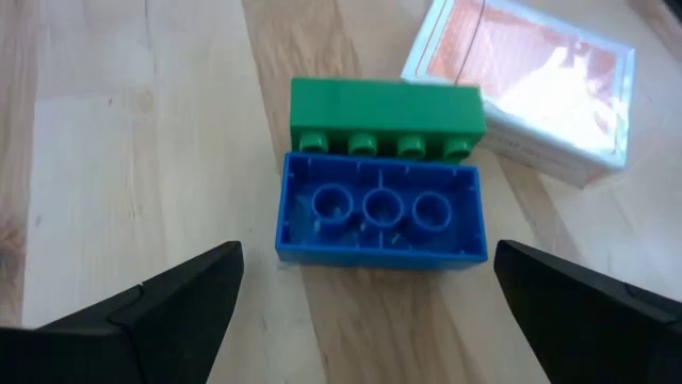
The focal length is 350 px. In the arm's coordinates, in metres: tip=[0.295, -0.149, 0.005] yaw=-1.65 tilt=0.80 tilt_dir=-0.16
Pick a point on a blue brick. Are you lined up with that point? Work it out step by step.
Blue brick: at (383, 214)
Where the gripper would land if lowered vertically: (375, 255)
Offset right in the picture ≈ 0.003 m
Offset up in the picture ≈ 0.012 m
Picture right, in the arm's axes = (cos(yaw), sin(yaw)) = (cos(-1.65), sin(-1.65)) = (-0.079, -0.997)
Picture up, in the arm's axes = (-sin(yaw), cos(yaw)) = (0.997, -0.079)
Move = offset right × picture right + offset up × picture up = 0.003 × (-0.079, -0.997) + 0.012 × (0.997, -0.079) = (0.012, -0.004) m
New position = tip + move = (0.295, -0.149) + (0.012, -0.004) = (0.307, -0.153) m
Distance to move = √(0.012² + (-0.004)²) = 0.013 m
Lined up (within 0.02 m)? 0.013 < 0.02, so yes
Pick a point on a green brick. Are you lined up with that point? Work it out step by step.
Green brick: at (386, 111)
Where the gripper would land if lowered vertically: (375, 255)
Offset right in the picture ≈ 0.003 m
Offset up in the picture ≈ 0.041 m
Picture right, in the arm's axes = (cos(yaw), sin(yaw)) = (cos(-1.65), sin(-1.65)) = (-0.079, -0.997)
Picture up, in the arm's axes = (-sin(yaw), cos(yaw)) = (0.997, -0.079)
Move = offset right × picture right + offset up × picture up = 0.003 × (-0.079, -0.997) + 0.041 × (0.997, -0.079) = (0.041, -0.006) m
New position = tip + move = (0.295, -0.149) + (0.041, -0.006) = (0.336, -0.155) m
Distance to move = √(0.041² + (-0.006)²) = 0.041 m
Lined up (within 0.02 m)? 0.041 ≥ 0.02, so no
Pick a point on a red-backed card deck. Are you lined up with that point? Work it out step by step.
Red-backed card deck: at (533, 90)
Where the gripper would land if lowered vertically: (375, 255)
Offset right in the picture ≈ 0.066 m
Offset up in the picture ≈ 0.066 m
Picture right, in the arm's axes = (cos(yaw), sin(yaw)) = (cos(-1.65), sin(-1.65)) = (-0.079, -0.997)
Picture up, in the arm's axes = (-sin(yaw), cos(yaw)) = (0.997, -0.079)
Move = offset right × picture right + offset up × picture up = 0.066 × (-0.079, -0.997) + 0.066 × (0.997, -0.079) = (0.061, -0.071) m
New position = tip + move = (0.295, -0.149) + (0.061, -0.071) = (0.356, -0.220) m
Distance to move = √(0.061² + (-0.071)²) = 0.094 m
Lined up (within 0.02 m)? 0.094 ≥ 0.02, so no
